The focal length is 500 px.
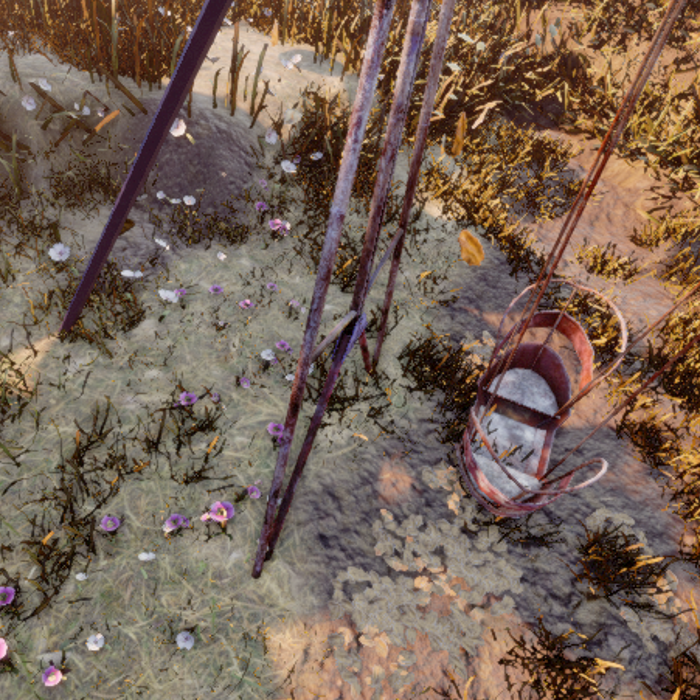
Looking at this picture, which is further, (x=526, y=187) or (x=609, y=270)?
(x=526, y=187)

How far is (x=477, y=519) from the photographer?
5.13m

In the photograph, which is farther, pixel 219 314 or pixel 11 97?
pixel 11 97

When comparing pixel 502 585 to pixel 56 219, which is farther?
pixel 56 219

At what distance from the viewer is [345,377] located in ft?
19.8

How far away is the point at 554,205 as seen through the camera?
10219 millimetres

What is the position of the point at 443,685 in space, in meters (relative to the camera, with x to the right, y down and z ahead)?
(0.75, 2.71, 3.76)

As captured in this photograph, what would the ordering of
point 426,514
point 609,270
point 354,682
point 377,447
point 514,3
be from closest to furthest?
point 354,682 → point 426,514 → point 377,447 → point 609,270 → point 514,3

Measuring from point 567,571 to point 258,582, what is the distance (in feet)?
10.0

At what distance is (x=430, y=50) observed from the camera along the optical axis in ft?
41.6

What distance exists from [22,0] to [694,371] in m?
14.0

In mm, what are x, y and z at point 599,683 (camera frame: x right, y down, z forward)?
(2089, 2798, 3956)

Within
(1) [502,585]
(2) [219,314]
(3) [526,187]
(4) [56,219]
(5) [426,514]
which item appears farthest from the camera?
(3) [526,187]

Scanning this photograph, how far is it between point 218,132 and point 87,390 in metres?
5.15

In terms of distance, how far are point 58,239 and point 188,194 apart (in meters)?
2.46

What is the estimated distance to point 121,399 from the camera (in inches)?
207

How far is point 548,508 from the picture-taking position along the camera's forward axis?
5375mm

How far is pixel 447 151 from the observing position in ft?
34.6

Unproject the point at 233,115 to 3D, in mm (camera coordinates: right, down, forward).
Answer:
(-2014, -3951, 8933)

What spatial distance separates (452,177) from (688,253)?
4463 millimetres

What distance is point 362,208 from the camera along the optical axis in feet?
28.4

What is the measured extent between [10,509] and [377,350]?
160 inches

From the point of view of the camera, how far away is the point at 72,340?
5.72 metres
